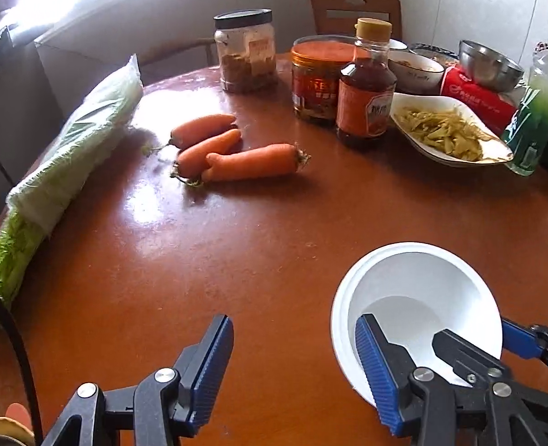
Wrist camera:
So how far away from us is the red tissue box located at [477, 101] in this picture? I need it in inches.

roughly 12.5 in

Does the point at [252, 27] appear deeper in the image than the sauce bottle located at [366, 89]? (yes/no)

yes

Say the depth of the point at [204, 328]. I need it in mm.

roughly 194 mm

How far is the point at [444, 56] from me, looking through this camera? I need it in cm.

roughly 47.8 cm

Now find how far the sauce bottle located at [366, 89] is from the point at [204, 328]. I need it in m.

roughly 0.268 m

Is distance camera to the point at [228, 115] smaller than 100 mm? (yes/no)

no

